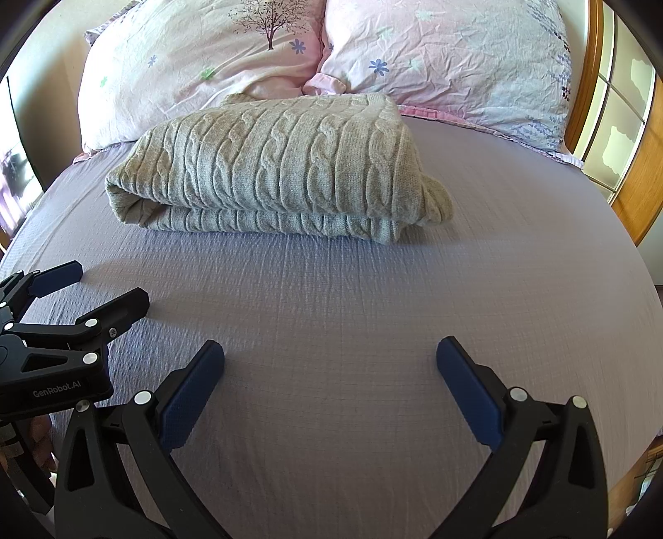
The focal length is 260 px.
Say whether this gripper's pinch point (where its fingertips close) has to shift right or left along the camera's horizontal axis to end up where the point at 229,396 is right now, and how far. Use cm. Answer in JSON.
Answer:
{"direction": "left", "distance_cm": 5.1}

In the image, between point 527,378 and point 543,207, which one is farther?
point 543,207

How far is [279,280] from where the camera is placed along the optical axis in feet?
0.473

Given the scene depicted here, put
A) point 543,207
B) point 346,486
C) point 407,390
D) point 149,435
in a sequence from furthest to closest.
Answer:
point 543,207
point 407,390
point 346,486
point 149,435

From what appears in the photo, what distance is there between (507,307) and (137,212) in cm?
26.8

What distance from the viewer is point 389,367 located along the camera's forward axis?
0.388 feet

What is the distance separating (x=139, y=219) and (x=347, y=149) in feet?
0.527

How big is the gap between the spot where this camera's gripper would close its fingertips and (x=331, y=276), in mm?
41

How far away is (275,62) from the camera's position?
259 millimetres

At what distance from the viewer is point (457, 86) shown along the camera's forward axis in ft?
0.851

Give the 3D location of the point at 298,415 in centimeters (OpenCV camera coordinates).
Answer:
(-1.6, 6.4, 10.5)

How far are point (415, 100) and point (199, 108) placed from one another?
311 mm

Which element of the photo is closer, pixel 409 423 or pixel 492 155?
pixel 409 423

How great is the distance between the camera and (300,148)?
0.114m

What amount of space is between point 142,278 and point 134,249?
35 millimetres

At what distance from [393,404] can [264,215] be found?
12.6 cm

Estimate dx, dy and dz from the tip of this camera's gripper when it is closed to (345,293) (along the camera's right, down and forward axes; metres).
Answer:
(0.006, -0.027, 0.012)

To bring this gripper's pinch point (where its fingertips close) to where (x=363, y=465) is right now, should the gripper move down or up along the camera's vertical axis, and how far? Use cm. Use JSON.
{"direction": "down", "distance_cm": 4.8}

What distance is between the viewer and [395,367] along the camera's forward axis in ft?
0.388

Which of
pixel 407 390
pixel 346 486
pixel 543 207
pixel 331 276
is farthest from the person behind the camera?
pixel 543 207

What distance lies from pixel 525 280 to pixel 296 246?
0.536ft

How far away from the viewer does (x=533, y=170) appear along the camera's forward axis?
0.240 m

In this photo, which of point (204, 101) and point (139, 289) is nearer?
point (139, 289)

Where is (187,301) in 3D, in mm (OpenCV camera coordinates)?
(-86, 15, 134)

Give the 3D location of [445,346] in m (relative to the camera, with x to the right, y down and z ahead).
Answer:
(0.054, 0.033, 0.111)

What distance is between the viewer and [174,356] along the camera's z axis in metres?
0.116

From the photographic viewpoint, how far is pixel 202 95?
26.5cm
